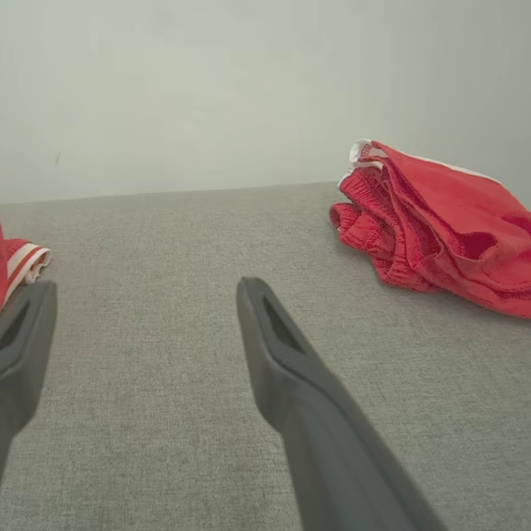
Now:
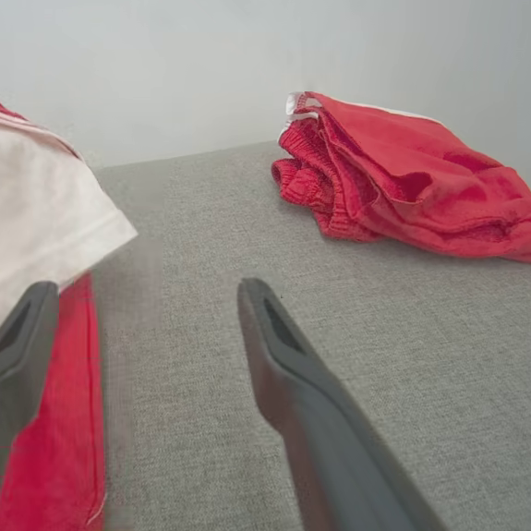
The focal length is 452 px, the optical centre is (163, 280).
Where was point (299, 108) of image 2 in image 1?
[363, 156]
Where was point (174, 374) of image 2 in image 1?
[234, 399]
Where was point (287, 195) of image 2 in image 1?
[346, 239]
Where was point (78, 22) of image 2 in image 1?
[152, 55]
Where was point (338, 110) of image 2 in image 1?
[403, 162]
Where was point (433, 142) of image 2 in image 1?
[493, 202]
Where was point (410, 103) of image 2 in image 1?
[465, 158]
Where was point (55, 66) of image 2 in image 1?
[125, 93]
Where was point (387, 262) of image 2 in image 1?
[442, 314]
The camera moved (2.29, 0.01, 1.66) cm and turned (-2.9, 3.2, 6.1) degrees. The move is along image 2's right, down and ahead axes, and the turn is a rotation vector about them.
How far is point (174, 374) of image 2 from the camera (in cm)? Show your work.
Same point in image 1: (234, 399)
Lens distortion: small
Without the rotation = (234, 399) rotated by (2.9, -3.2, -6.1) degrees = (218, 367)
Disparity in x = 218 - 174 = 44 px
Pixels from centre = 218 - 163 = 55 px
Depth = (focal length · move right - pixels from centre · move ahead) / disparity = (452 · 2.29 - 55 · 1.66) / 44 = (1035.08 - 91.3) / 44 = 943.78 / 44 = 21.4 cm
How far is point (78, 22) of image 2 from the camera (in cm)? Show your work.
Same point in image 1: (152, 55)
Lens distortion: small
Without the rotation = (152, 55) rotated by (2.9, -3.2, -6.1) degrees = (100, 29)
Disparity in x = 100 - 78 = 22 px
Pixels from centre = 100 - 163 = -63 px
Depth = (focal length · move right - pixels from centre · move ahead) / disparity = (452 · 2.29 - (-63) · 1.66) / 22 = (1035.08 - (-104.58)) / 22 = 1139.66 / 22 = 51.8 cm
